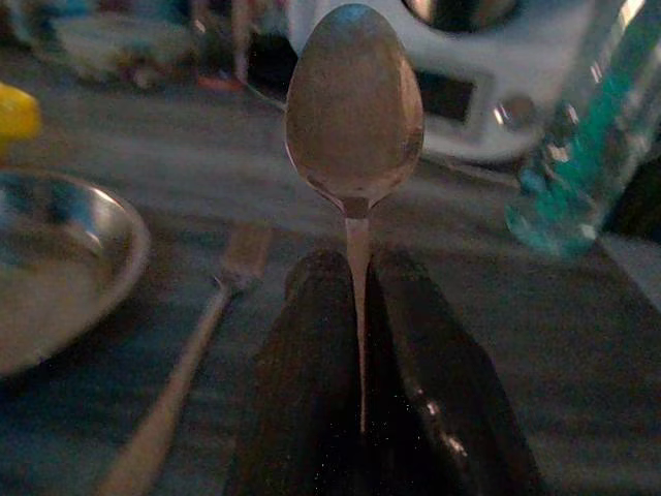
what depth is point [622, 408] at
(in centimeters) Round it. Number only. 18
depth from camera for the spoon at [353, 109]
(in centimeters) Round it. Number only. 12
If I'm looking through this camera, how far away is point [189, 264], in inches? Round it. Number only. 8
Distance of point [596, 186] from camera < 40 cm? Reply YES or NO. YES.
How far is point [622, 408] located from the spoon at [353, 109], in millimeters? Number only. 177
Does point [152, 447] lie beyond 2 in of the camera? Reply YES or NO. YES.
